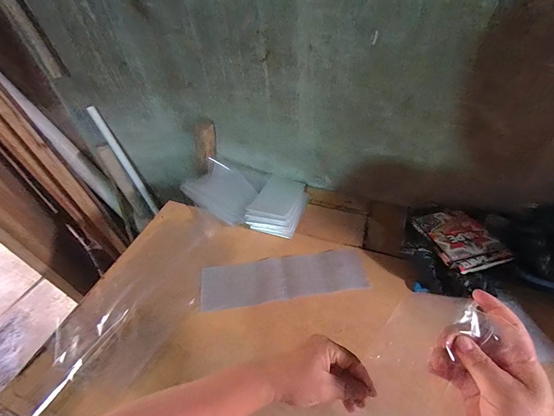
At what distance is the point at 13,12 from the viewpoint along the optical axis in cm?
84.7

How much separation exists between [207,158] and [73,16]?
1.737 feet

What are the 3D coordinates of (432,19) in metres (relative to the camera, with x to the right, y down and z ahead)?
(0.274, -0.333, 0.527)

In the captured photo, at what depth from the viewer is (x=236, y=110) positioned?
0.819 m

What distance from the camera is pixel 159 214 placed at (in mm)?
817

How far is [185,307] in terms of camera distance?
62.0 centimetres

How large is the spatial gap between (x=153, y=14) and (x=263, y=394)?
0.831 meters

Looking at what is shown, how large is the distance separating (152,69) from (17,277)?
1.754 m

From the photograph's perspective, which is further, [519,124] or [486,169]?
[486,169]

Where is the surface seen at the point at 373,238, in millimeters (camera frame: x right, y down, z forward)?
(242, 77, 744)

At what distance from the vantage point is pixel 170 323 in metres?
0.598

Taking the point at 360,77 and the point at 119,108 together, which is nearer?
the point at 360,77

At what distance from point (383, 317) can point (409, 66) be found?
50.4 centimetres

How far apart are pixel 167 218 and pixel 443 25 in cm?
74.2

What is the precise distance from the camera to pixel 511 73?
0.533 meters

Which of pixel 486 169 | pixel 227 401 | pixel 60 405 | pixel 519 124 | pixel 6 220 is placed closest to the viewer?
pixel 227 401

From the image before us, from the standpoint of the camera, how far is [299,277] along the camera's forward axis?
2.208 feet

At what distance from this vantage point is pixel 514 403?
8.99 inches

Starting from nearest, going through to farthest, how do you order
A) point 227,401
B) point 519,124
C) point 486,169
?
point 227,401
point 519,124
point 486,169

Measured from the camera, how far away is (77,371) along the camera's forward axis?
534 millimetres

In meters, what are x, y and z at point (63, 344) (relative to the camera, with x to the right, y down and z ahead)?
(-0.408, 0.260, 0.571)

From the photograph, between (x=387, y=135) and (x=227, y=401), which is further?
(x=387, y=135)

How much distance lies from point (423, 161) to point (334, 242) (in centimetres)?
28.6
